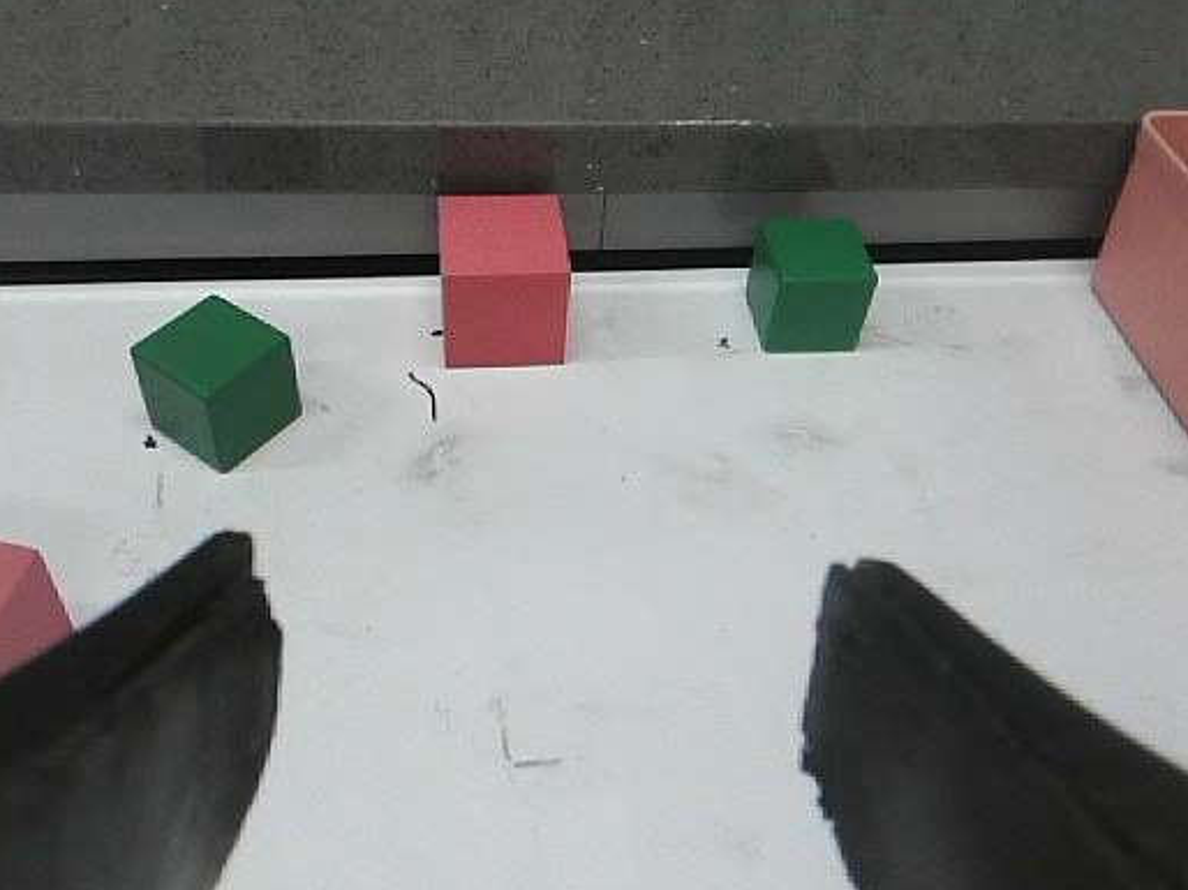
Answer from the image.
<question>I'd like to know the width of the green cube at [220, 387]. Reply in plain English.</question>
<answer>Maybe 7.0 centimetres.</answer>
